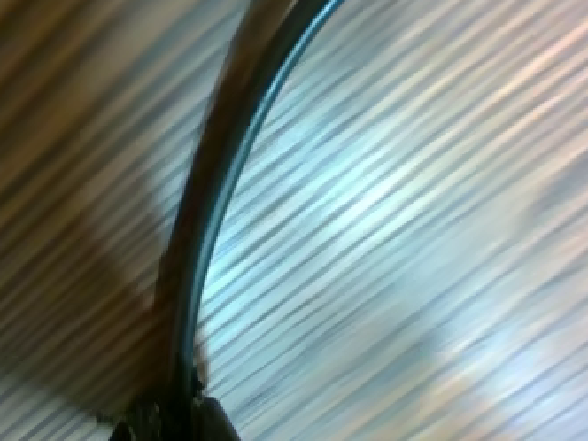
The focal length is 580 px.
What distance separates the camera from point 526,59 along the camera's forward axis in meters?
0.084

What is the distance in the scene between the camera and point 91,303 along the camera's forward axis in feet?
0.260

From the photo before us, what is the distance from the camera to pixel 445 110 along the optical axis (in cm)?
8.4

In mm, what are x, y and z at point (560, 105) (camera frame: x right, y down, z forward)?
(38, -17, 91)

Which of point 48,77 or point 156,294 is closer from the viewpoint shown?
point 48,77

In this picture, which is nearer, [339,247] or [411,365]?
[339,247]

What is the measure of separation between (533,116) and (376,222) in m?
0.027

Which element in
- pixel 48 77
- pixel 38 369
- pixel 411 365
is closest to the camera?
pixel 48 77

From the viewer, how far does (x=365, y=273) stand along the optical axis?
0.095m

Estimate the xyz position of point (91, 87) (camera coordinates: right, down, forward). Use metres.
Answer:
(-0.023, -0.015, 0.064)

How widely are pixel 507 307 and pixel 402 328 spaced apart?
0.021m

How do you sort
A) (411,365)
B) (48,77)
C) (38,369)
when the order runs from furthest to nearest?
(411,365) → (38,369) → (48,77)

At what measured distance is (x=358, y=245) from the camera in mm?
92

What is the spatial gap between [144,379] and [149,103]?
1.84 inches

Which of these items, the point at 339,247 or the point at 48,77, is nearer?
the point at 48,77

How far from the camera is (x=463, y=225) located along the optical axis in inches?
3.83

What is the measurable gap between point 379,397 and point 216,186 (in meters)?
0.060

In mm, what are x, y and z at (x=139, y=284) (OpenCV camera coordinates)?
(-22, 9, 80)

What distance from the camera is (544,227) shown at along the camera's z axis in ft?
0.342

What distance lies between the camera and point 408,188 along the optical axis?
0.292 feet

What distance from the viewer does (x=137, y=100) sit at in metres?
0.066

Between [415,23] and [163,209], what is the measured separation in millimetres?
40

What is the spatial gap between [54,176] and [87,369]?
0.111 feet
